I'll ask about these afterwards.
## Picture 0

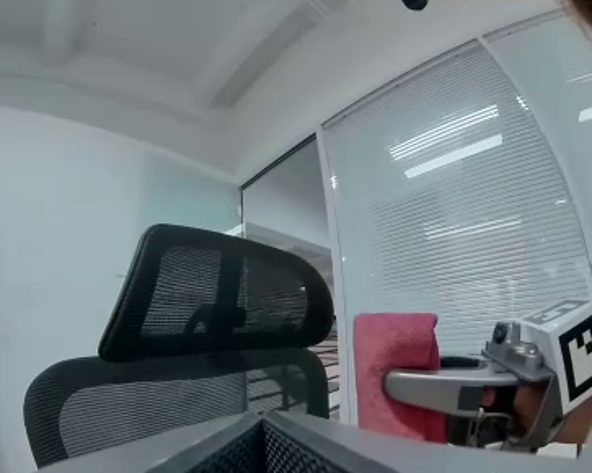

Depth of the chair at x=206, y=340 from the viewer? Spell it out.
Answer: thirty-one centimetres
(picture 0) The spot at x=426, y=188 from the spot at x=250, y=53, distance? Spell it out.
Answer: one hundred ninety-three centimetres
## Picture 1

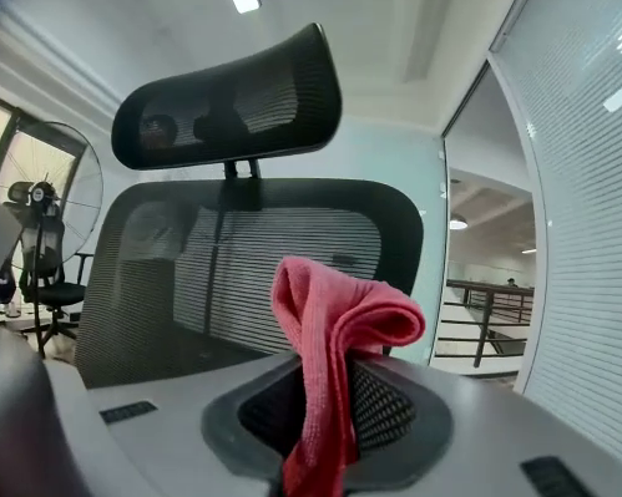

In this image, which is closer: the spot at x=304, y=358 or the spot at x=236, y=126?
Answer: the spot at x=304, y=358
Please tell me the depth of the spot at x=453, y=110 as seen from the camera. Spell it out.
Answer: one hundred nine centimetres
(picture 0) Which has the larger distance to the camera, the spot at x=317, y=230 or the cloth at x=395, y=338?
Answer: the spot at x=317, y=230
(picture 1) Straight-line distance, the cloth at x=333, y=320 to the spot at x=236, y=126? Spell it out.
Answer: twenty-four centimetres
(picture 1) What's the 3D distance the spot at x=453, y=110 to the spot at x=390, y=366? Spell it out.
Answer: one hundred ninety-three centimetres
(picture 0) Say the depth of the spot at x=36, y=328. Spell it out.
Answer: eighty-three centimetres
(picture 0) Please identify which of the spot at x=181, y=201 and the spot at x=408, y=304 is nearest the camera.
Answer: the spot at x=408, y=304
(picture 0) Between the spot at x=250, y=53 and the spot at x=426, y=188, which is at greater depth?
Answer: the spot at x=250, y=53
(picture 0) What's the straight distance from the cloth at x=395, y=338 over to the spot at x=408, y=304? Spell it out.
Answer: ninety-eight centimetres
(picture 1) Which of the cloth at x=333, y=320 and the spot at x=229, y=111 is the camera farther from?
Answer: the spot at x=229, y=111
